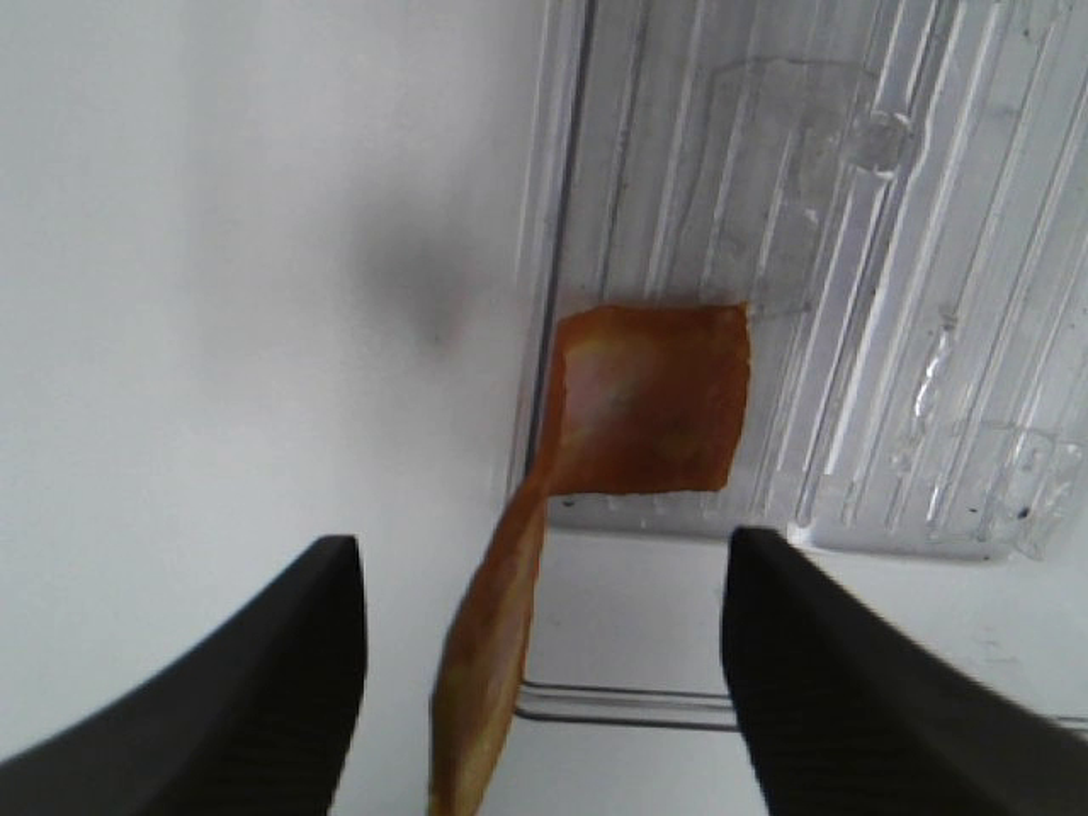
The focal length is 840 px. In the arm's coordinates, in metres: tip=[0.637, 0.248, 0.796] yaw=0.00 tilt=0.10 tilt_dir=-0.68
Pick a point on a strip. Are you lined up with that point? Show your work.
Strip: pixel (646, 400)
Going straight down, the gripper lands at: (513, 391)
Error right in the picture ≈ 0.027 m
Error up in the picture ≈ 0.001 m
Picture right, in the arm's axes = (cos(yaw), sin(yaw)) = (cos(0.00), sin(0.00)) = (1.000, 0.000)
Picture up, in the arm's axes = (-sin(yaw), cos(yaw)) = (0.000, 1.000)
Move = error right × picture right + error up × picture up = 0.027 × (1.000, 0.000) + 0.001 × (0.000, 1.000) = (0.027, 0.001) m
Target = tip + move = (0.637, 0.248) + (0.027, 0.001) = (0.664, 0.249) m
Distance to move = √(0.027² + 0.001²) = 0.027 m
Lined up (within 0.02 m)? 0.027 ≥ 0.02, so no
